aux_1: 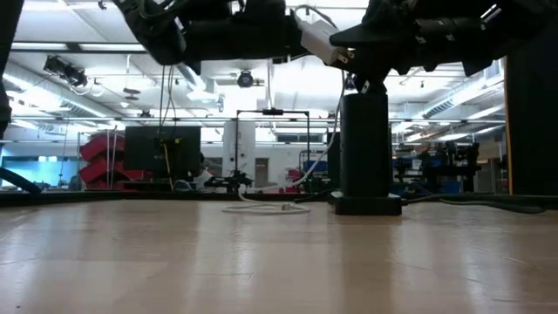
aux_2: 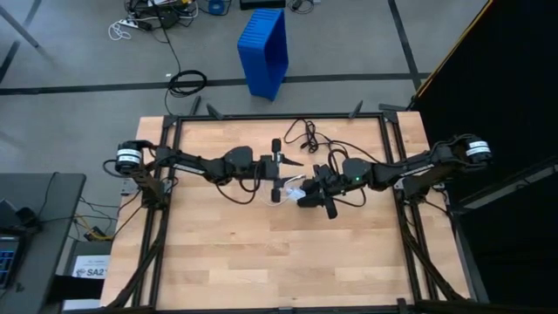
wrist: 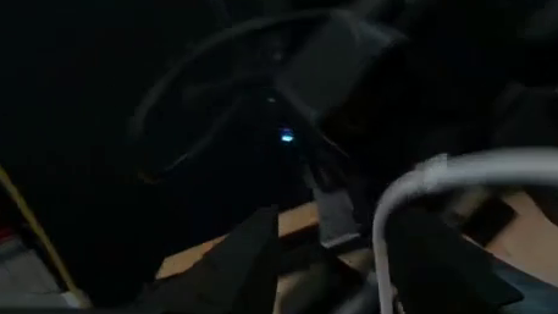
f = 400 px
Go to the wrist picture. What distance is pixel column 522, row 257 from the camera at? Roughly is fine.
about 374 mm
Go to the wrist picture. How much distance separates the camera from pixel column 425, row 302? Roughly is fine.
about 79 mm
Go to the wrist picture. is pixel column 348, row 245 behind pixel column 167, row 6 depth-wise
no
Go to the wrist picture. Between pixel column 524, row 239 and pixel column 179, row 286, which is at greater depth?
pixel column 524, row 239
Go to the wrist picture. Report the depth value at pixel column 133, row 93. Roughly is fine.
about 1081 mm
